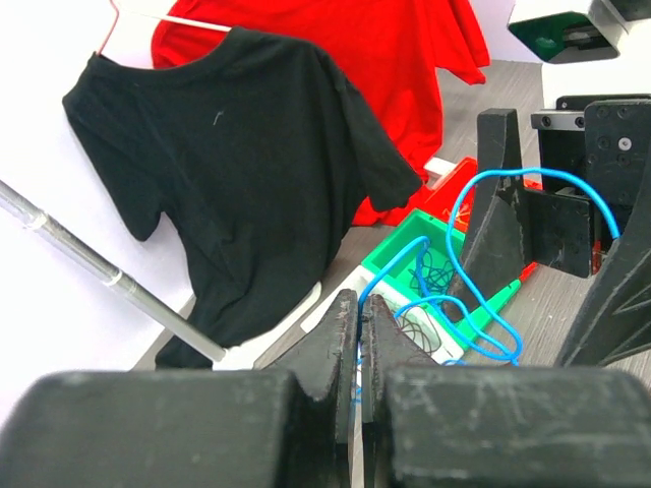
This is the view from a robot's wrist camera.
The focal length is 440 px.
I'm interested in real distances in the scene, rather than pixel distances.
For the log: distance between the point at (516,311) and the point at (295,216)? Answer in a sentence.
Taking depth into account, the point at (516,311) and the point at (295,216) are 332 mm apart.
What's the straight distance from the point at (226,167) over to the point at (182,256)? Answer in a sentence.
The direct distance between the point at (226,167) and the point at (182,256) works out to 287 mm.
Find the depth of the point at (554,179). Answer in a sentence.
From the viewpoint of this photo, the point at (554,179) is 237 mm away.
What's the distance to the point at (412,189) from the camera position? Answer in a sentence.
The point at (412,189) lies at roughly 576 mm from the camera.
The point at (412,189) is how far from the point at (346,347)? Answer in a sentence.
The vector from the point at (346,347) to the point at (412,189) has a length of 504 mm.
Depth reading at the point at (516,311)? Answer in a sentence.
The depth of the point at (516,311) is 571 mm.
